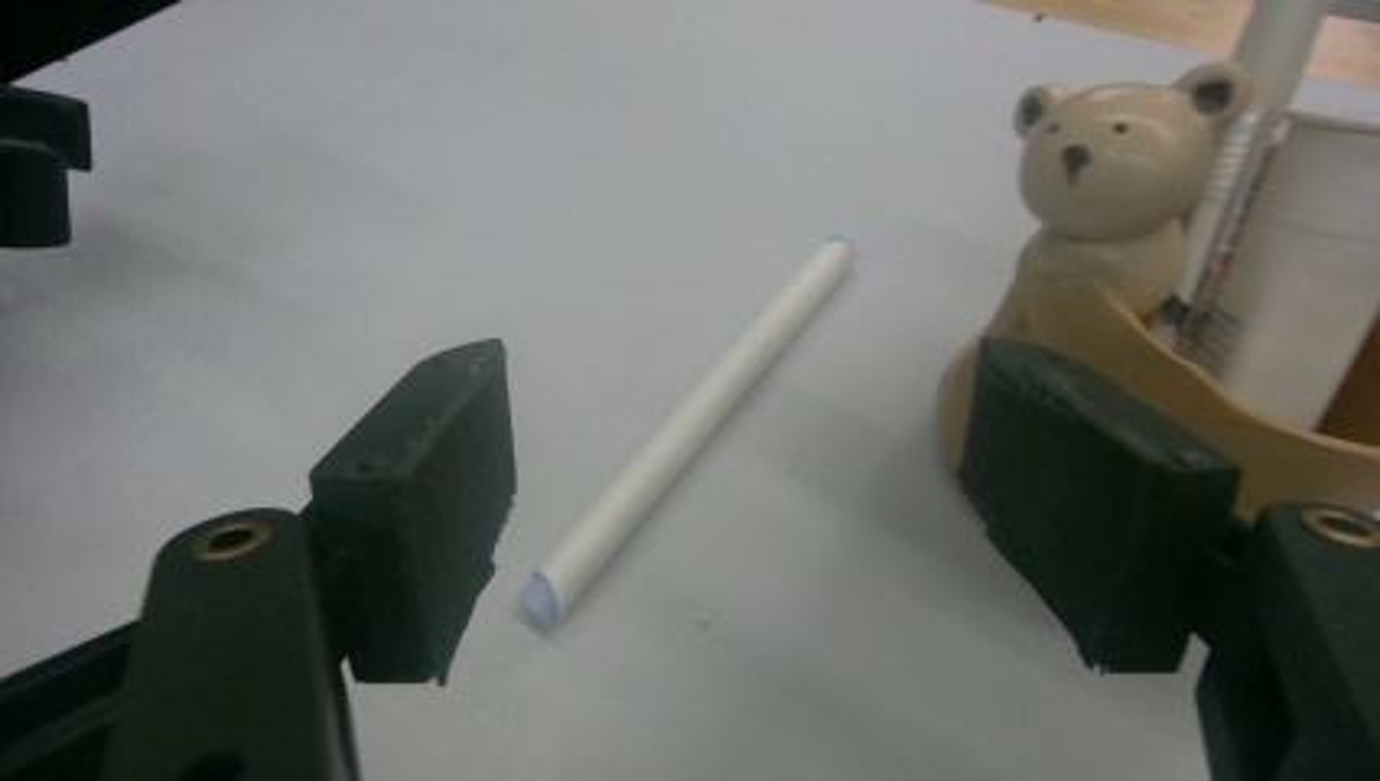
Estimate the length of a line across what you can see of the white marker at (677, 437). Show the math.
Actual size ≈ 14.2 cm
Edge pixels: (531, 617), (838, 242)
Size in pixels = √((838 - 531)² + (617 - 242)²) = 485 px
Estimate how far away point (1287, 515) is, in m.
0.067
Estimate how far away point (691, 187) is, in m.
0.262
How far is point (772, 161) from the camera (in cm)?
26.9
